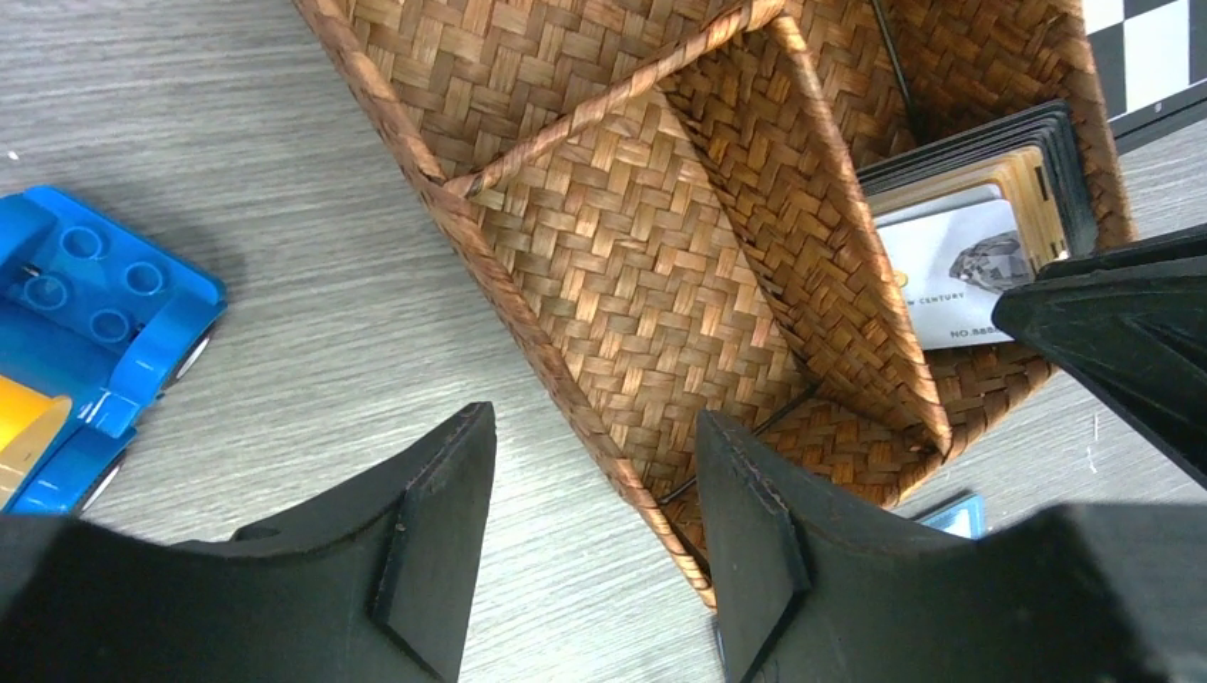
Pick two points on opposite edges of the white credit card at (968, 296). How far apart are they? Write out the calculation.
Actual size ~ 4.8 cm
Endpoints: (942, 212), (983, 343)
Size in the image = sqrt((983 - 942)**2 + (343 - 212)**2) = 137 px
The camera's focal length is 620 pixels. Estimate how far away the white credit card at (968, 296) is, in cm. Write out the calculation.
Distance = focal length * actual size / size in the image = 620 * 4.8 / 137 = 21.7 cm
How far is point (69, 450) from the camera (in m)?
0.170
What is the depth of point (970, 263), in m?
0.204
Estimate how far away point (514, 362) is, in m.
0.229
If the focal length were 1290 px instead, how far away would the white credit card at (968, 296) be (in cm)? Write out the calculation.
Distance = focal length * actual size / size in the image = 1290 * 4.8 / 137 = 45.2 cm
